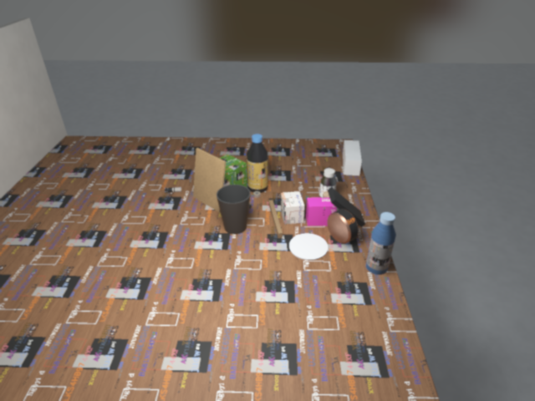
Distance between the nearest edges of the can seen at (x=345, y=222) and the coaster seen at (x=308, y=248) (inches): 1.0 inches
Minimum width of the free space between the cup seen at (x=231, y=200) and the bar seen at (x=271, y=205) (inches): 2.9 inches
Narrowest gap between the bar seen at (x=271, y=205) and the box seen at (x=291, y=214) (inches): 0.6 inches
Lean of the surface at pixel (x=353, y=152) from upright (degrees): 90 deg
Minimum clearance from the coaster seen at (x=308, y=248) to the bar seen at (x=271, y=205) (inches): 1.0 inches
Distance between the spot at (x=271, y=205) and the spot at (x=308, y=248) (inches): 7.7 inches
